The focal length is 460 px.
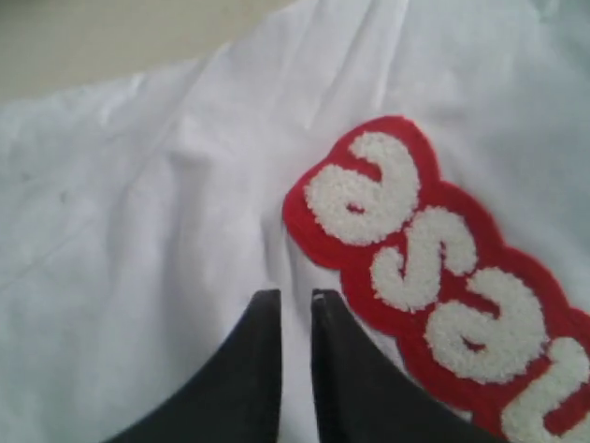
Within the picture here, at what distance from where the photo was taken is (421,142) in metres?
0.200

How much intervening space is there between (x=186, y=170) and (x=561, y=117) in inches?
6.48

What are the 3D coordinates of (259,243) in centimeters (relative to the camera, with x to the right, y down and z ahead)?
(-1.5, 0.9, 20.0)

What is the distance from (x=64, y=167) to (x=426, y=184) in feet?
0.525

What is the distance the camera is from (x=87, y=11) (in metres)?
0.215

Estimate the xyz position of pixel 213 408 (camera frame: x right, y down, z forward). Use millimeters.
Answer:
(-12, 27, 68)

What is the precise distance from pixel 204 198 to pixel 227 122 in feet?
0.118

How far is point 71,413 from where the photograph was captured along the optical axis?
19.1 centimetres

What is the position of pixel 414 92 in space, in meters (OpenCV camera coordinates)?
(0.054, -0.058, 0.205)

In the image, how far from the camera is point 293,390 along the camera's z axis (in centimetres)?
18.1

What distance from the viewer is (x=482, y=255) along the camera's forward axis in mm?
191

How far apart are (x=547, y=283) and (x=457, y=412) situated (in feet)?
0.203

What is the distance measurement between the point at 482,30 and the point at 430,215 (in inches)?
3.52

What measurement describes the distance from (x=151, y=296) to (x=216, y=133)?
76mm

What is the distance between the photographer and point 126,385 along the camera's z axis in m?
0.194

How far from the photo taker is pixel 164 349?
7.71 inches

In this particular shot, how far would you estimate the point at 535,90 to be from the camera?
0.202 meters

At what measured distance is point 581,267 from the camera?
7.46 inches
